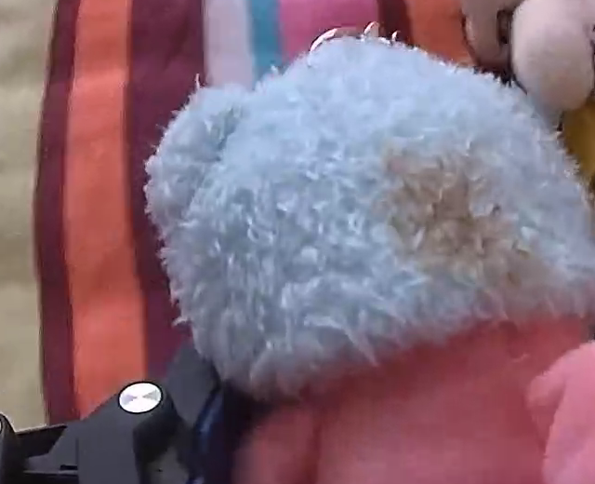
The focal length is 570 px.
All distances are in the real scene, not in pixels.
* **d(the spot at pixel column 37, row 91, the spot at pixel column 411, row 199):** 4 in
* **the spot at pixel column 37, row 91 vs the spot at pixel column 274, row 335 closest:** the spot at pixel column 274, row 335
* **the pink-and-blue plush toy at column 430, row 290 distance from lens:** 3 in
